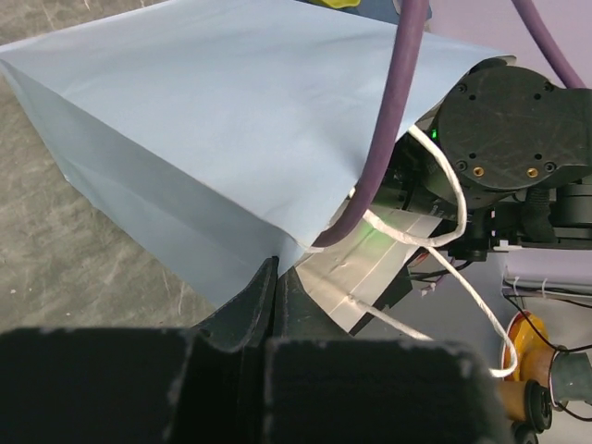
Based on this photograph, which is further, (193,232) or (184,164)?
(193,232)

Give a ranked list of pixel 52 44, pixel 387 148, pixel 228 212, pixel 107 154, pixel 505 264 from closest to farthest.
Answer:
pixel 387 148, pixel 228 212, pixel 107 154, pixel 52 44, pixel 505 264

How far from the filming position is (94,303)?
323 mm

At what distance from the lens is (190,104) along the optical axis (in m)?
0.183

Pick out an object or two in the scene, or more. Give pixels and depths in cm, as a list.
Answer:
- bag (232, 121): 17.0 cm

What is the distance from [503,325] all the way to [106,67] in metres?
0.872

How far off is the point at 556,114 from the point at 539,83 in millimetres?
16

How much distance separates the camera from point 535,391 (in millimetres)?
669

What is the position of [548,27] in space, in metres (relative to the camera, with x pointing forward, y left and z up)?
(0.594, -0.422, 0.327)

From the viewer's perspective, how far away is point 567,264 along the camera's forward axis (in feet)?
2.420

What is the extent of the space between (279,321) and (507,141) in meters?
0.132

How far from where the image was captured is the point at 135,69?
0.220 meters

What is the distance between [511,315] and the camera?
817 mm

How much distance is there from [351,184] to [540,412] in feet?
2.509

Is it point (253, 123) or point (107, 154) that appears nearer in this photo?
point (253, 123)

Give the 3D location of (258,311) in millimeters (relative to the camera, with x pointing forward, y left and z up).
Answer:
(90, 9, -22)

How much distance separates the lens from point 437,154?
157mm

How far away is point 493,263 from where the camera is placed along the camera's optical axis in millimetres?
778
